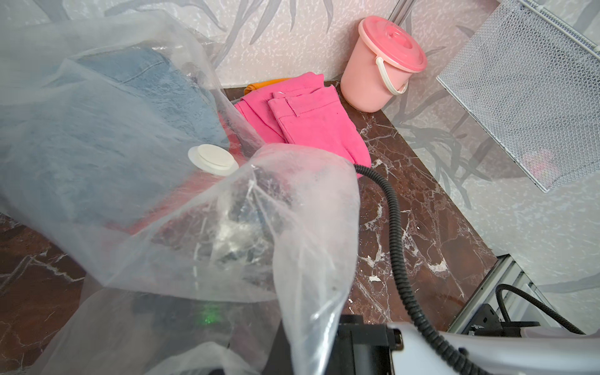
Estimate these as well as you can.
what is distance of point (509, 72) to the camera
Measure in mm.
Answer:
Roughly 461 mm.
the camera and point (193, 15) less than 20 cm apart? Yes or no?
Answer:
No
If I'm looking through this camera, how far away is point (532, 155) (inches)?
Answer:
17.7 in or so.
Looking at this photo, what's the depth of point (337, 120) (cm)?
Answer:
Estimated at 49.0 cm.
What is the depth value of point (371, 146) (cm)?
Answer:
Depth: 64.4 cm.
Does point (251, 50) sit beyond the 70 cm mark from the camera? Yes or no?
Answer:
No
